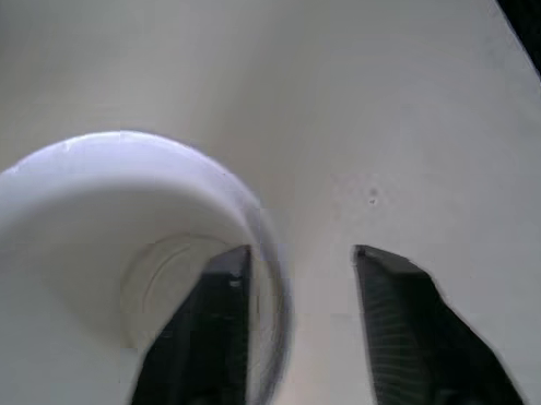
closer to camera (the surface at (512, 119) vs the surface at (128, 335)) = surface at (128, 335)
closer to camera (the surface at (102, 200) vs the surface at (494, 25)) = surface at (102, 200)
the surface at (148, 189) distance from lens (cm) = 10.4
the surface at (160, 361) depth value (cm) = 6.7
the surface at (416, 130) to the surface at (160, 361) dist (cm) = 14.0
the surface at (416, 130) depth estimate (cm) = 17.3
